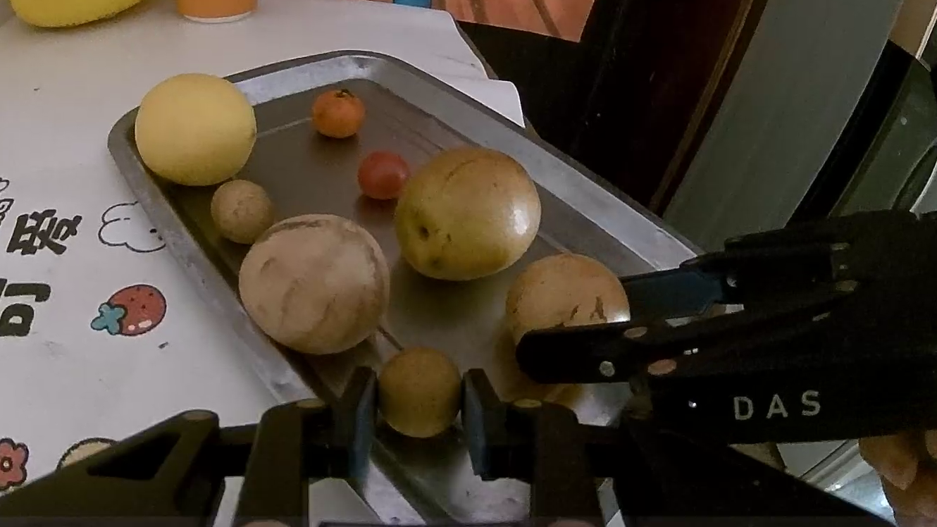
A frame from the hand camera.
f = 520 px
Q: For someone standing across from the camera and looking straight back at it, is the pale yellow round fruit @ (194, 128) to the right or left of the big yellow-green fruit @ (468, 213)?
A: right
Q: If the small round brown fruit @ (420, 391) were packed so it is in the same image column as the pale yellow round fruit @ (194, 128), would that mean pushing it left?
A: yes
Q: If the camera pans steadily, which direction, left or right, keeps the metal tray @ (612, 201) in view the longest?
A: right
